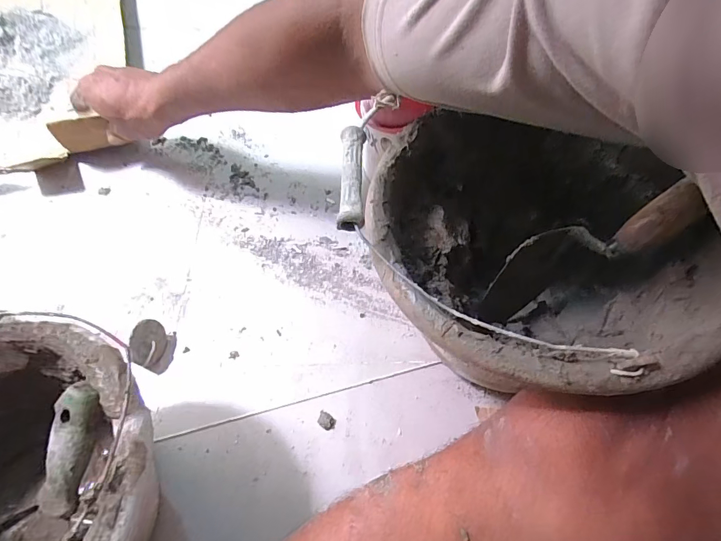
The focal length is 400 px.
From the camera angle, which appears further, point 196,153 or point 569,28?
point 196,153

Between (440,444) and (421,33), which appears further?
(440,444)

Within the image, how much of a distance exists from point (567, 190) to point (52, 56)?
771mm

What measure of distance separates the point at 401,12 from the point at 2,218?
54.6cm

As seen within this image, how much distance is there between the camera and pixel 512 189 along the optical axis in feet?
1.327

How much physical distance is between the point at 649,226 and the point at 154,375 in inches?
19.01

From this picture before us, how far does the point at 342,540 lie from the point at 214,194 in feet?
1.394

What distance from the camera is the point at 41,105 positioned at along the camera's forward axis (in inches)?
23.65

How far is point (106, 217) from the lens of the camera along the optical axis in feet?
1.735

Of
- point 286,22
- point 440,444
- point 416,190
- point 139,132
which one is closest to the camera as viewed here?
point 286,22

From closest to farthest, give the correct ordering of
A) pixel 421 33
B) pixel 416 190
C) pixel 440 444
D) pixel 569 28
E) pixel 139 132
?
1. pixel 569 28
2. pixel 421 33
3. pixel 416 190
4. pixel 440 444
5. pixel 139 132

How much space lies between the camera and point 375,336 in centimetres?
44.5

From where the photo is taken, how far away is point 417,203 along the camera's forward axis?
1.184 ft

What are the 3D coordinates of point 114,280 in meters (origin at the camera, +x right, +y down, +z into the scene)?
(-0.280, 0.012, 0.482)

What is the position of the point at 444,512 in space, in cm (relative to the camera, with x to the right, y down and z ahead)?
(5.8, 16.6, 27.3)

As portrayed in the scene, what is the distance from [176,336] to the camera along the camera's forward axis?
0.450 meters

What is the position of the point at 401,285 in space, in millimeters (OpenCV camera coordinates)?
(28, 10, 268)

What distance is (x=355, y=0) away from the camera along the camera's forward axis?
26.8 centimetres

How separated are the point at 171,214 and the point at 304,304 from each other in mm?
216

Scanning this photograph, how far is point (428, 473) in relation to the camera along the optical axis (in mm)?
293

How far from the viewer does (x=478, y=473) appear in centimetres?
27.8

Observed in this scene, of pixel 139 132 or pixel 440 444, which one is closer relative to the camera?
pixel 440 444

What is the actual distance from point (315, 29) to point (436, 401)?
347 millimetres
